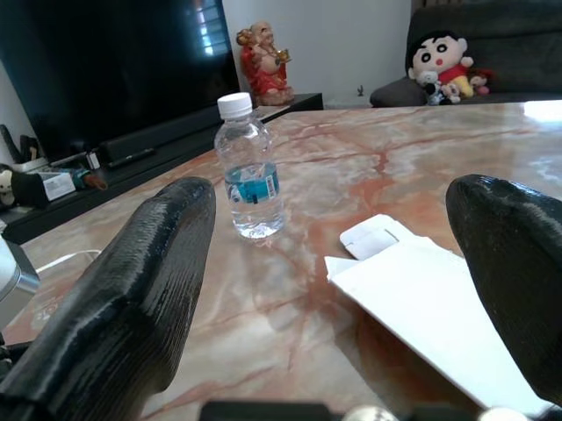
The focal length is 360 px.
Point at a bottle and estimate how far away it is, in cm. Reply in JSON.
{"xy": [242, 140], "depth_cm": 30.9}
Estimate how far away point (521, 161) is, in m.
0.408
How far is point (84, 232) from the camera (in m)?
0.439
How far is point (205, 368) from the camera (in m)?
0.218
